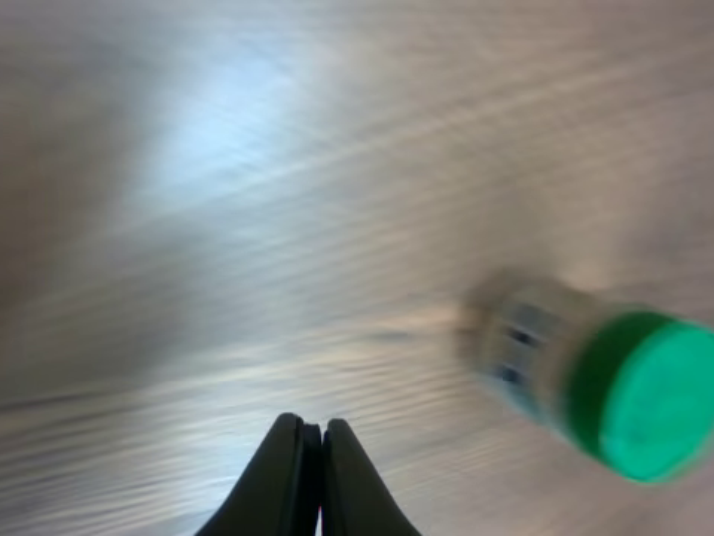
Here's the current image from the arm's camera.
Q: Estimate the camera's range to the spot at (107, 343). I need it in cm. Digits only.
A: 19.0
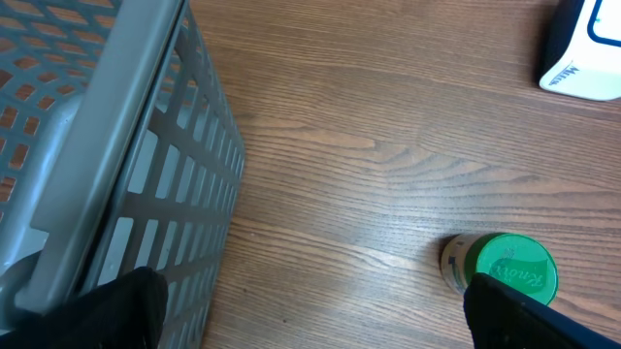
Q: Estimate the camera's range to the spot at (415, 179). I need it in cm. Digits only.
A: 35.7
